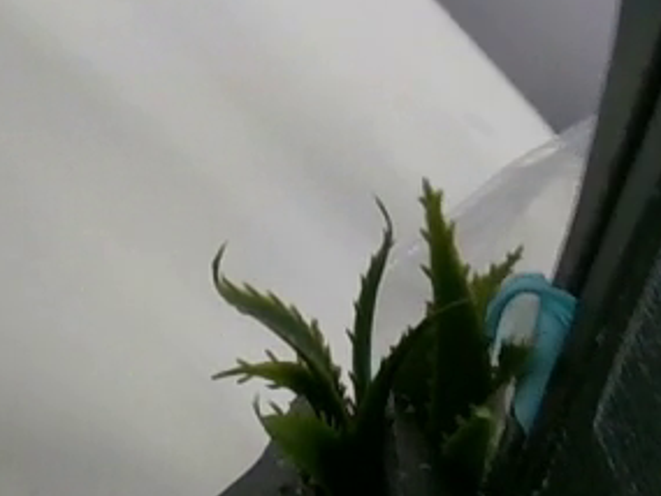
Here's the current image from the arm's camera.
### How far from the camera would you say the spot at (103, 59) is in inches?
15.6

### What's the camera depth reading for the spot at (182, 68) in inches?
16.9

### Does the spot at (59, 316) lie farther from the camera than the spot at (277, 188)? (Y/N)
N

### What is the Euclidean distance between the spot at (553, 114) and the spot at (59, 316) in inches?
19.6

### What's the camera's distance to the spot at (304, 469) in inches?
4.3

### Camera distance of the spot at (200, 75) in inches?
17.2

### camera to the spot at (553, 114) distance pls
Measure in inches.
28.4

